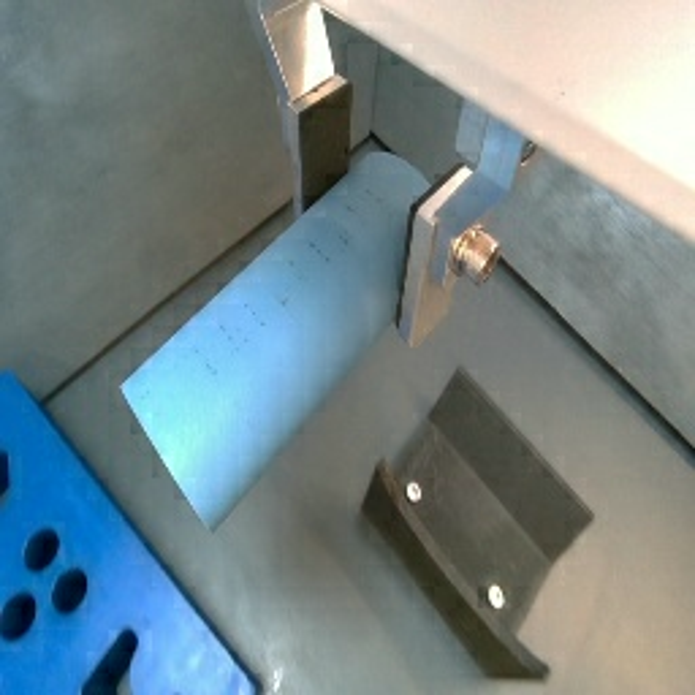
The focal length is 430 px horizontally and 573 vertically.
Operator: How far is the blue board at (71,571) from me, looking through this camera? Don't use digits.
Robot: Ten inches.
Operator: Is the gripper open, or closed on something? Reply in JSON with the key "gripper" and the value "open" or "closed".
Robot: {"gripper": "closed"}
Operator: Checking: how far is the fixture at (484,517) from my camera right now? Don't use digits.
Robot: Twelve inches.
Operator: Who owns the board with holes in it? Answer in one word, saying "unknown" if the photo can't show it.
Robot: Unknown
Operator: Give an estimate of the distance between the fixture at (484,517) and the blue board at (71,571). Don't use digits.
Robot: Eleven inches.
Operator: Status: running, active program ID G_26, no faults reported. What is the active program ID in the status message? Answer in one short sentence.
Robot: The active program ID is G_26.
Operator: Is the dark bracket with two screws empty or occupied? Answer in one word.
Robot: Empty
